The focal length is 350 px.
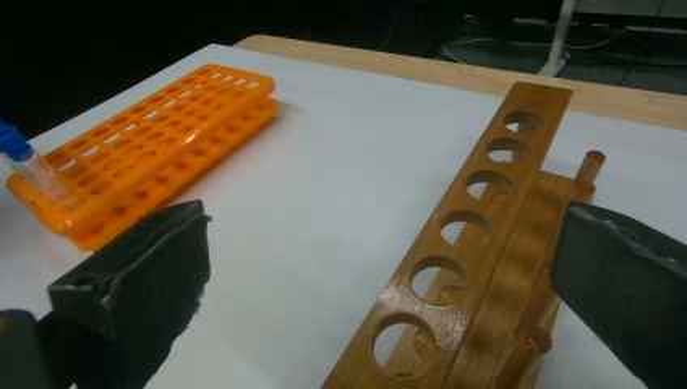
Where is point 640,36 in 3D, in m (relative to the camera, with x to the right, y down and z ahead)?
(1.362, -0.725, 1.593)

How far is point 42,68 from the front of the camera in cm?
84.1

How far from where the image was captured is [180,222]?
73 mm

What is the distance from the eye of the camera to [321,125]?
15.21 inches

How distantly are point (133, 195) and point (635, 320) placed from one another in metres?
0.343

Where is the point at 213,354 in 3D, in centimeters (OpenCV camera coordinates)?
(-8.2, 10.0, 22.1)

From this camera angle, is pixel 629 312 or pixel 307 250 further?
pixel 307 250

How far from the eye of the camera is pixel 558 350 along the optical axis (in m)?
0.192

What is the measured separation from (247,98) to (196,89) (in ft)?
0.240

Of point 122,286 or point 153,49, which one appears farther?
point 153,49

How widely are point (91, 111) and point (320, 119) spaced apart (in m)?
0.359

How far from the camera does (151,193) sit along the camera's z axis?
1.031 ft

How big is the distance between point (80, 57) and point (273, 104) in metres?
0.823

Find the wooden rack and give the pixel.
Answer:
[478,243]

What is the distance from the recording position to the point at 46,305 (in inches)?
10.64

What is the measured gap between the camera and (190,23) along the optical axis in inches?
46.38

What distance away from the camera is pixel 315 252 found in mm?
266

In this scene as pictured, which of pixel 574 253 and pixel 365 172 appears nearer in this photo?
pixel 574 253
